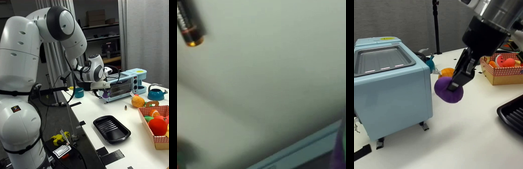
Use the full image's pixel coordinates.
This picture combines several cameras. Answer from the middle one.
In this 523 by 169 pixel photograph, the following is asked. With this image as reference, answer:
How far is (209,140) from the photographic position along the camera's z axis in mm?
386

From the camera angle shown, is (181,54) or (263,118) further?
(263,118)

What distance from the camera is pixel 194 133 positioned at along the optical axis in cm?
38.2

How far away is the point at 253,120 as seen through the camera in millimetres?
356

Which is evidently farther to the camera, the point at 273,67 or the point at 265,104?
the point at 265,104

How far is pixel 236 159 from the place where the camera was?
39.8 centimetres

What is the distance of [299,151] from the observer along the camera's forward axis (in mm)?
320

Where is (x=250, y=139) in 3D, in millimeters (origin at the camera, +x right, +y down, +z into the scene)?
(-11, 54, 373)

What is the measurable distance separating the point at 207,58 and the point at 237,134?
9.1 cm

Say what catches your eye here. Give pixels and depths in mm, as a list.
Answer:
- battery (181,13): 277 mm

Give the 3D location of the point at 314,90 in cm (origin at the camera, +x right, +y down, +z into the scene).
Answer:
(4.6, 0.5, 31.7)

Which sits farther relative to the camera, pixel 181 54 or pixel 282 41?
pixel 181 54

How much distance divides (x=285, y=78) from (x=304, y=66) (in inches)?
0.83

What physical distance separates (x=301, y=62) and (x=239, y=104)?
7.7 cm

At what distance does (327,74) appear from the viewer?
0.995 feet

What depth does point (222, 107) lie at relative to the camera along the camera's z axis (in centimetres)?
35.2

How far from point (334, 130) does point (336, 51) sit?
0.069m

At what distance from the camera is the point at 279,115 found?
34.4 cm
